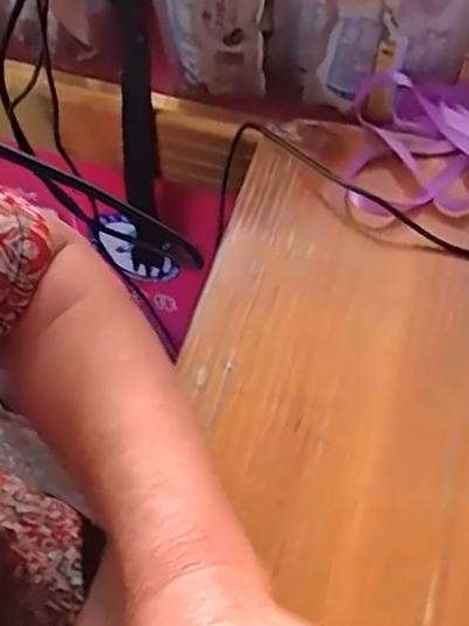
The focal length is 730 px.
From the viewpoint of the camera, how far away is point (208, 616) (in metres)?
0.211

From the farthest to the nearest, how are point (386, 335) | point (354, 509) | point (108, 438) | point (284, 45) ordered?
point (284, 45) > point (386, 335) > point (354, 509) > point (108, 438)

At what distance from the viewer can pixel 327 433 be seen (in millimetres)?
346

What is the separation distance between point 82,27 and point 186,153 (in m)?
0.123

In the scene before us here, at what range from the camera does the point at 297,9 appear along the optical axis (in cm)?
51.2

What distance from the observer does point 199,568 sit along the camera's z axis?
0.229m

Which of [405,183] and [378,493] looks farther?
[405,183]

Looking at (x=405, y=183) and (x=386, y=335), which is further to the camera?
(x=405, y=183)

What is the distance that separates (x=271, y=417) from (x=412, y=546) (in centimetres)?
8.9

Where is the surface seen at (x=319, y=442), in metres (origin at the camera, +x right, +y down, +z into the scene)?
(0.041, 0.062, 0.345)

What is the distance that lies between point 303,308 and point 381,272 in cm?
5.2

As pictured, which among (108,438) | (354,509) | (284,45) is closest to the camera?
(108,438)

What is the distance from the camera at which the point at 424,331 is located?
1.270 ft

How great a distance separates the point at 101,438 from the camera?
27.6 centimetres

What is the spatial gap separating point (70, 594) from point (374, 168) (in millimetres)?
323

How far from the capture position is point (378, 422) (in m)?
0.349

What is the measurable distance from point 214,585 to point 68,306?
15.4 centimetres

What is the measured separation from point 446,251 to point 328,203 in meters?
0.082

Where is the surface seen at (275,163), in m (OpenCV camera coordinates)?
(0.026, -0.093, 0.460)

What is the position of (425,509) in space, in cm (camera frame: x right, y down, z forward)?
(8.6, 8.9, 32.5)

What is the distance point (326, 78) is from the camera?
0.530 m

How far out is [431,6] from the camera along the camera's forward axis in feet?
1.544

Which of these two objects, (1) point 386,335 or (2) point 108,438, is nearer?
(2) point 108,438
